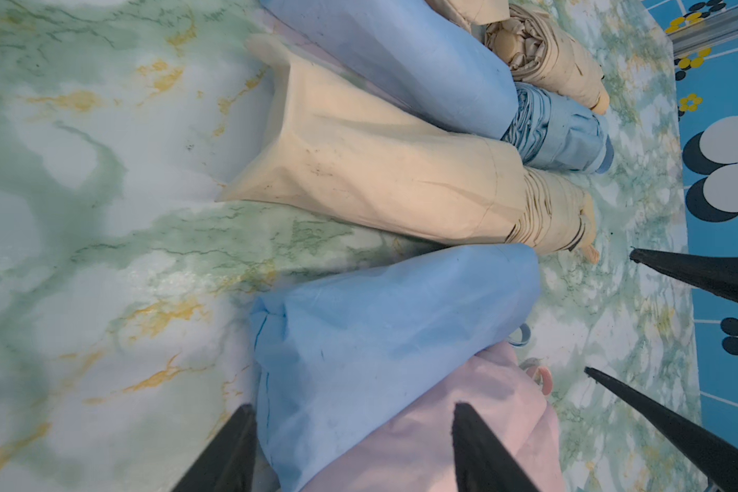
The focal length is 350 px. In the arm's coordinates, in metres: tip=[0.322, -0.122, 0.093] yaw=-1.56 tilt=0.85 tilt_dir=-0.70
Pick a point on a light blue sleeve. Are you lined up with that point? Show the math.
Light blue sleeve: at (360, 337)
Going straight down, the gripper lands at: (276, 384)
Error right in the picture ≈ 0.031 m
Error up in the picture ≈ 0.014 m
Picture right, in the arm's axes = (cos(yaw), sin(yaw)) = (cos(-1.56), sin(-1.56)) = (0.011, -1.000)
Picture up, in the arm's axes = (-sin(yaw), cos(yaw)) = (1.000, 0.011)
Move = error right · picture right + error up · picture up = 0.031 · (0.011, -1.000) + 0.014 · (1.000, 0.011) = (0.014, -0.031) m
Target = tip + move = (0.322, -0.122) + (0.014, -0.031) = (0.336, -0.153) m
Distance to move = √(0.014² + (-0.031)²) = 0.034 m
Lined up (within 0.02 m)? 0.034 ≥ 0.02, so no
